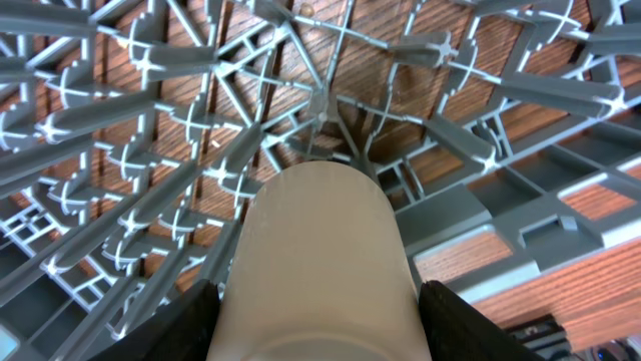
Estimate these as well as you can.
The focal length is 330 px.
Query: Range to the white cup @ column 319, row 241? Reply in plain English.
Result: In this image, the depth of the white cup @ column 319, row 241 is roughly 3.5 in.
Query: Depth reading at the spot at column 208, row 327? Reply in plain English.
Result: The camera depth at the spot at column 208, row 327 is 3.3 in.
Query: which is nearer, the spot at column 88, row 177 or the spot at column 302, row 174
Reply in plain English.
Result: When the spot at column 88, row 177 and the spot at column 302, row 174 are compared by distance to the camera, the closer is the spot at column 302, row 174.
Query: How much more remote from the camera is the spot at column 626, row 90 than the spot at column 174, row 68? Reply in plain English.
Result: The distance from the camera to the spot at column 626, row 90 minus the distance to the spot at column 174, row 68 comes out to 2.4 in.
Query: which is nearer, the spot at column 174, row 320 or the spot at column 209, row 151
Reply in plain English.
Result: Comparing the spot at column 174, row 320 with the spot at column 209, row 151, the nearer to the camera is the spot at column 174, row 320.
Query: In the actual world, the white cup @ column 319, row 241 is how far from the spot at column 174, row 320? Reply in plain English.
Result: The vector from the white cup @ column 319, row 241 to the spot at column 174, row 320 has a length of 1.6 in.
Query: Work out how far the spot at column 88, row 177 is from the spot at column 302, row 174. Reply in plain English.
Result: The Euclidean distance from the spot at column 88, row 177 to the spot at column 302, row 174 measures 7.8 in.
